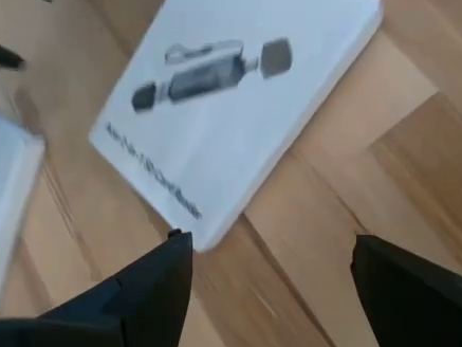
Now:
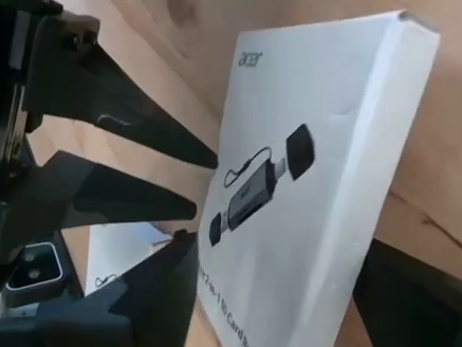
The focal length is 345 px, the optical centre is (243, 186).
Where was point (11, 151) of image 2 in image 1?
out of view
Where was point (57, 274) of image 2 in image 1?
out of view
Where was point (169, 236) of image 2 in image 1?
[41, 140]
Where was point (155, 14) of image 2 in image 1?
out of view
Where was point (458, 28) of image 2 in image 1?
out of view
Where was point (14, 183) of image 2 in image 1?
out of view
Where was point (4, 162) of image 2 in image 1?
out of view
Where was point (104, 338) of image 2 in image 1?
on the gripper
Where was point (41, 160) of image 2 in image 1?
out of view
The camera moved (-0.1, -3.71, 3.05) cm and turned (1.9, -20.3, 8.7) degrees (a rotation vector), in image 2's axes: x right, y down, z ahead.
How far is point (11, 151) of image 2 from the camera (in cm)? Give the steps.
Same point in image 1: out of view, so can't triangulate
Depth by eye ≈ 11.8 cm
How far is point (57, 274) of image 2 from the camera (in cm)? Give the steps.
Same point in image 1: out of view, so can't triangulate
Depth by eye ≈ 30.8 cm
